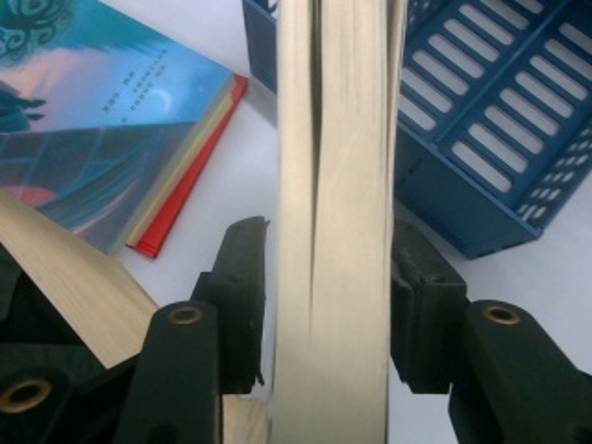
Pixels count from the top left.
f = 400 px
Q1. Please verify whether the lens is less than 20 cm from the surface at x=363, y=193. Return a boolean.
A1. true

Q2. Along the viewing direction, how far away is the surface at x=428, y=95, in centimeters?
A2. 36.2 cm

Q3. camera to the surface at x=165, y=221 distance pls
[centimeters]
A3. 31.9 cm

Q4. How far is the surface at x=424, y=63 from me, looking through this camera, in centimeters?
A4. 36.9 cm

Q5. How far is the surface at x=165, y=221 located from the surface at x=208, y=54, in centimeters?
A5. 16.0 cm

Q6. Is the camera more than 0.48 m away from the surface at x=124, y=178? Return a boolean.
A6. false

